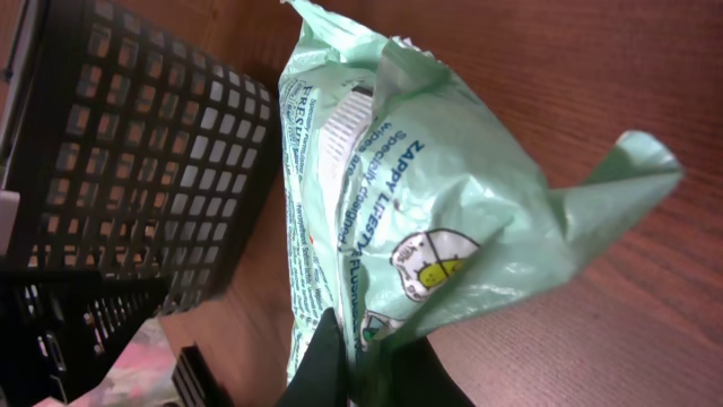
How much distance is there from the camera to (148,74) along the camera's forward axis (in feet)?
1.15

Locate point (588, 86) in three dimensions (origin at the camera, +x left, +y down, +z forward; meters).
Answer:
(-0.170, -0.085, 0.269)

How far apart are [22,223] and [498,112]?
1.417ft

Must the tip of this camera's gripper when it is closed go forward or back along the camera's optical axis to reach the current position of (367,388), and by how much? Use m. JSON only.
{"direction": "back", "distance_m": 0.023}

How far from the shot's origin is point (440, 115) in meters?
0.07

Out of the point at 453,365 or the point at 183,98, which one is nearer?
the point at 453,365

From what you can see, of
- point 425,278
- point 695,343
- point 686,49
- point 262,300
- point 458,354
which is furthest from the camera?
point 262,300

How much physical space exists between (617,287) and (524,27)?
0.715ft

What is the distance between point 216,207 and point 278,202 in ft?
0.26

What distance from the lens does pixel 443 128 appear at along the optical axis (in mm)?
71

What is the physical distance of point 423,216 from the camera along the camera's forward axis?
64 mm

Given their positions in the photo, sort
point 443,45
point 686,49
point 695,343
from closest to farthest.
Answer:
point 695,343 < point 686,49 < point 443,45

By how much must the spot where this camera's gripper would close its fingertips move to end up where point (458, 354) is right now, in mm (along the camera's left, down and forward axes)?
(-83, 92, 208)

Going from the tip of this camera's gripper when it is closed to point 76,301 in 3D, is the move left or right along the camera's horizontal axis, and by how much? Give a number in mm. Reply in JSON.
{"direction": "left", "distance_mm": 166}

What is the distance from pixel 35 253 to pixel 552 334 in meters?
0.45

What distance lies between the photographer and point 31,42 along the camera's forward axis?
280 millimetres

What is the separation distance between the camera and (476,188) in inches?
2.51

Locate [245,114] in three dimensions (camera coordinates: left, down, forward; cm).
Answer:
(13.6, -10.5, 44.4)

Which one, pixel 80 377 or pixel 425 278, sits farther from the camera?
pixel 80 377

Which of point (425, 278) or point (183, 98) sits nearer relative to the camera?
point (425, 278)

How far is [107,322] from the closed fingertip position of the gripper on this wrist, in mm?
215

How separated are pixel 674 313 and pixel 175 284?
496 mm

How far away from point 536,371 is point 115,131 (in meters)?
0.42

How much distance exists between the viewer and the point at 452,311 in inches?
2.90

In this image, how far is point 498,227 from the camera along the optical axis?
0.210ft

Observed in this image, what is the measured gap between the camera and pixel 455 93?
8.3 cm

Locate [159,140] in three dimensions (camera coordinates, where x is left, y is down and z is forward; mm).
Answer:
(208, -64, 382)
